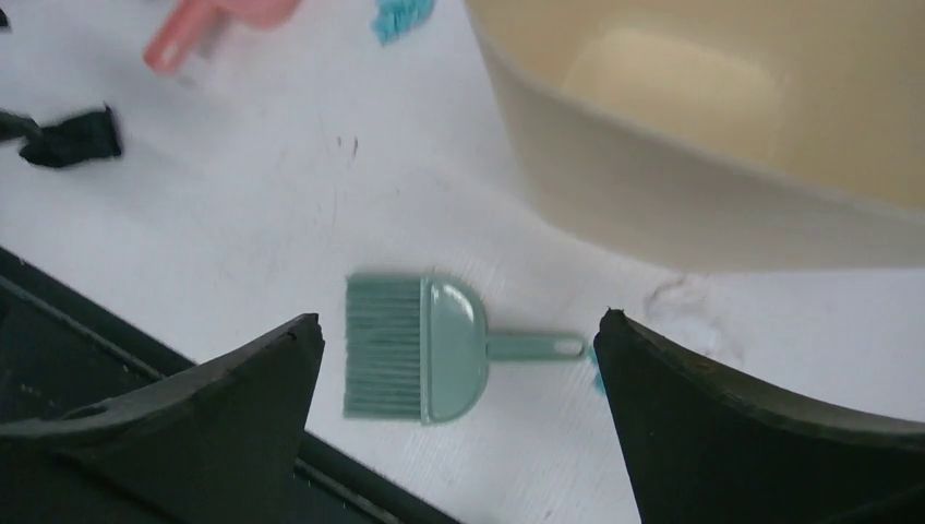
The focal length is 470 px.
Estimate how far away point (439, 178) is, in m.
0.395
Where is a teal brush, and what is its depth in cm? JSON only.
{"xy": [419, 343], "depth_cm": 38.7}
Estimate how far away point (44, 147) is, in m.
0.425
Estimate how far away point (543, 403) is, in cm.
36.9
